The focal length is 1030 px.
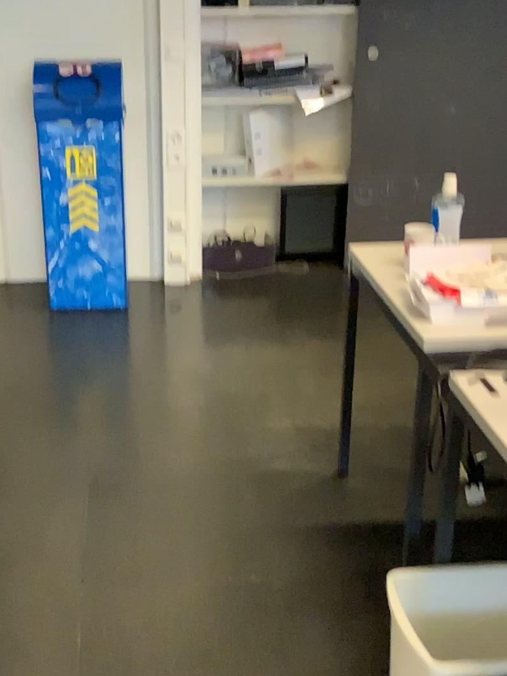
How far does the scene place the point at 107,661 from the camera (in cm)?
234

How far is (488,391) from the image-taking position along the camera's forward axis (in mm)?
2015

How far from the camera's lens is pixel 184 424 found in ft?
11.8

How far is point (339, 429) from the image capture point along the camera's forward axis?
3171mm

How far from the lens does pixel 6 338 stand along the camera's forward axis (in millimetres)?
4404

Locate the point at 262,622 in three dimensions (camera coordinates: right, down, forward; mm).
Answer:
(22, 695, 2487)

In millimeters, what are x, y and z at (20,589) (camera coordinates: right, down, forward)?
(-602, 649, 2612)

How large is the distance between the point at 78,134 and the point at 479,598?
9.68ft

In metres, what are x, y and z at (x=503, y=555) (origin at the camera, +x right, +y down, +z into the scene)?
(0.70, 0.61, 2.91)

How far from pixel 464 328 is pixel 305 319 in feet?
7.74

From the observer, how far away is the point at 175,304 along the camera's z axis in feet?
15.9

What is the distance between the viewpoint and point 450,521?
2806 millimetres

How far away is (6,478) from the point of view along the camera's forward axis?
318 centimetres

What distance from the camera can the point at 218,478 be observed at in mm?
3216

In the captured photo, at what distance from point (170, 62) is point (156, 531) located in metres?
2.70
